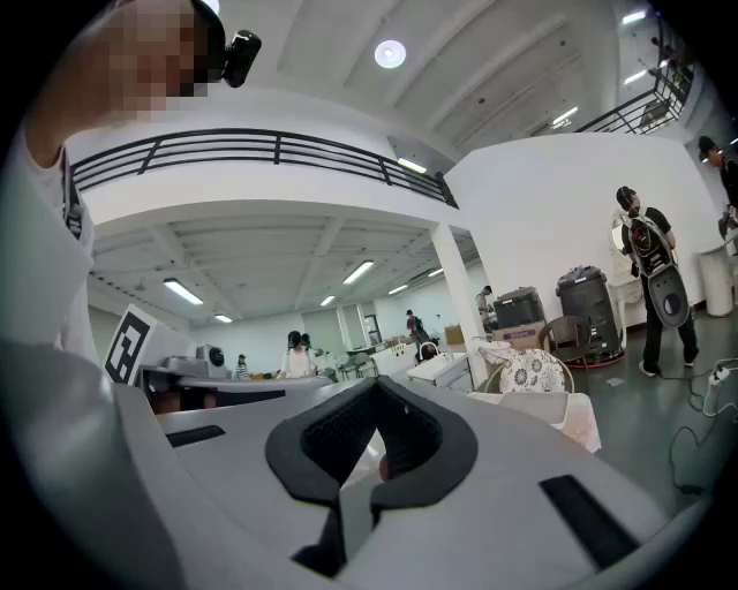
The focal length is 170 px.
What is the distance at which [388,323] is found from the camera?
553.3cm

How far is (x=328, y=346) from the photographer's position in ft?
18.022

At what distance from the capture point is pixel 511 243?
90.28 inches

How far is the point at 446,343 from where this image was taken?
5.419 meters

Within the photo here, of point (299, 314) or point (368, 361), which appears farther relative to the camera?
point (299, 314)

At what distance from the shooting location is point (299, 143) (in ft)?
5.508

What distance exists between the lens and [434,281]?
5.926 m

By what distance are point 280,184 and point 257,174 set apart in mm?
238

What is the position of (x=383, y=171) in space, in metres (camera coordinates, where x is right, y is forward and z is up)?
(0.124, 2.316, 1.839)

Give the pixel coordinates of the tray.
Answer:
(542,403)

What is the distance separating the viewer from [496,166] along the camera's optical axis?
221.3 centimetres

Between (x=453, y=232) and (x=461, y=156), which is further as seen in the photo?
(x=461, y=156)

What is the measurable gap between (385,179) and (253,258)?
7.563 feet

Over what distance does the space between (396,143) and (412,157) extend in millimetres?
745

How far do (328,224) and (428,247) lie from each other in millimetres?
2627

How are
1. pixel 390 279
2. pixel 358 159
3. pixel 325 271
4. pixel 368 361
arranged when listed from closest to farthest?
pixel 358 159, pixel 325 271, pixel 368 361, pixel 390 279

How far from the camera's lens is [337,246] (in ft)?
9.319

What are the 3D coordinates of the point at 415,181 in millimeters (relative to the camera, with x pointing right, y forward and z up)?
(751, 2865, 2064)
